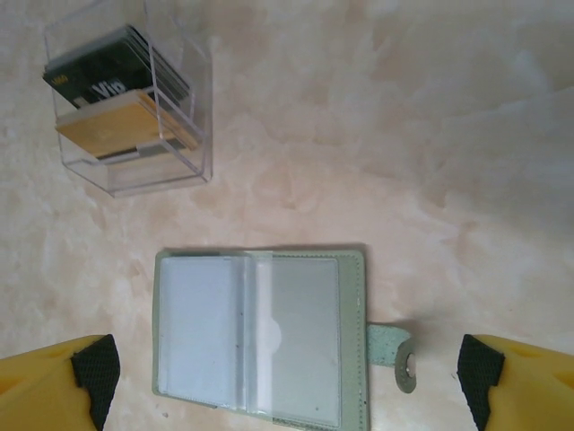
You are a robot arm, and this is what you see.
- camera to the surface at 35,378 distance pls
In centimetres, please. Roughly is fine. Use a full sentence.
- The estimated depth of the surface at 35,378 from the camera is 7 cm.
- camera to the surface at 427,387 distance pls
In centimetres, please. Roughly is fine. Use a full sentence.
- The estimated depth of the surface at 427,387 from the camera is 18 cm.
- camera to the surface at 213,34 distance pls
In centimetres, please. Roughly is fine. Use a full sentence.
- The estimated depth of the surface at 213,34 from the camera is 27 cm.
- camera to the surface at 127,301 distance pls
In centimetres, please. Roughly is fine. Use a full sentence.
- The estimated depth of the surface at 127,301 from the camera is 28 cm.
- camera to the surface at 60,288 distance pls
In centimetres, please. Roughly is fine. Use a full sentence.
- The estimated depth of the surface at 60,288 from the camera is 32 cm.
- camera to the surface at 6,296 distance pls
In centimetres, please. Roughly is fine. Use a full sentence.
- The estimated depth of the surface at 6,296 from the camera is 36 cm.
